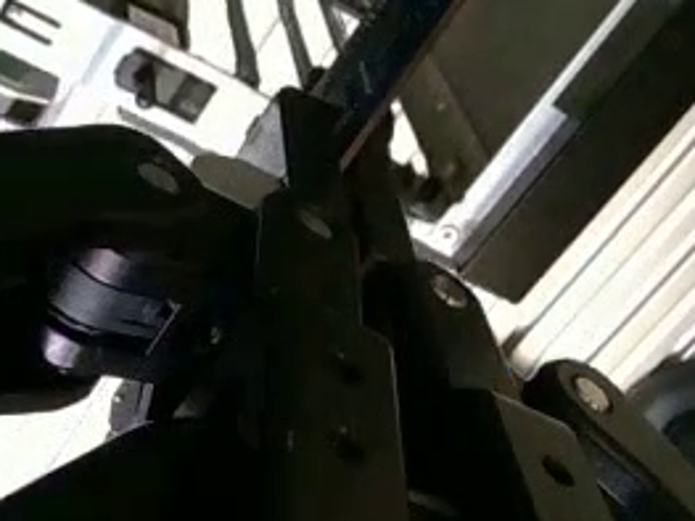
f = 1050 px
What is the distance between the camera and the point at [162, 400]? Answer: 0.109 m.
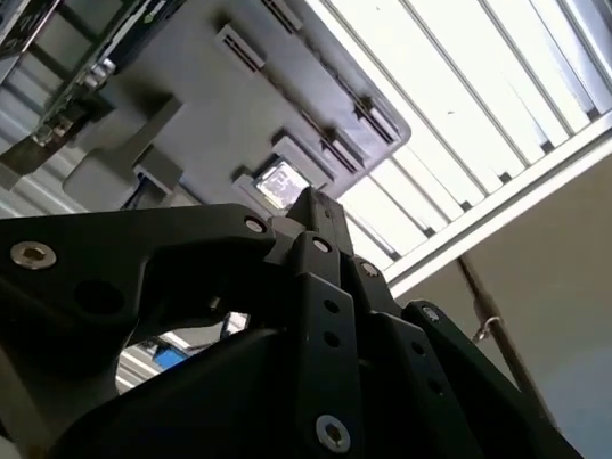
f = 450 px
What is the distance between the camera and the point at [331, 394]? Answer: 0.069 m.
